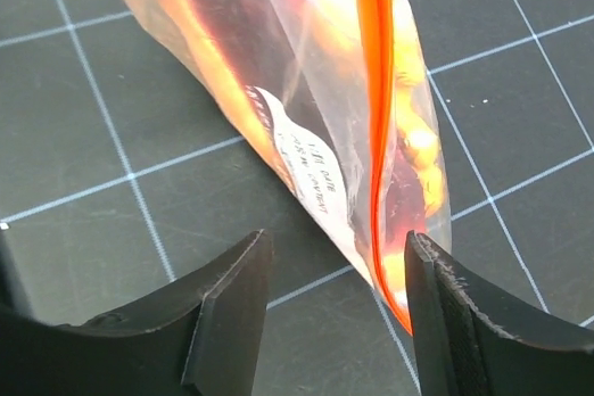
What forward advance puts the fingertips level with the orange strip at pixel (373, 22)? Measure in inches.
0.7 inches
